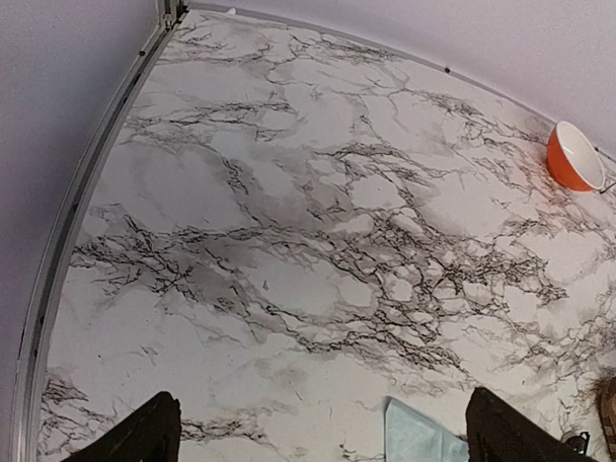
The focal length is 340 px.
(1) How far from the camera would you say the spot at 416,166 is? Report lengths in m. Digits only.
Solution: 0.359
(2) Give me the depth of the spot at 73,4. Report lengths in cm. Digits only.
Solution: 21.7
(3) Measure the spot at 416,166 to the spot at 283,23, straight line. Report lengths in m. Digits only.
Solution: 0.272
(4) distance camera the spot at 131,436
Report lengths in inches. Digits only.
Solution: 2.6
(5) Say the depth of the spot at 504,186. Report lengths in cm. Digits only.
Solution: 38.4
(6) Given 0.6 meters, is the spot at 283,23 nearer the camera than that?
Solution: yes
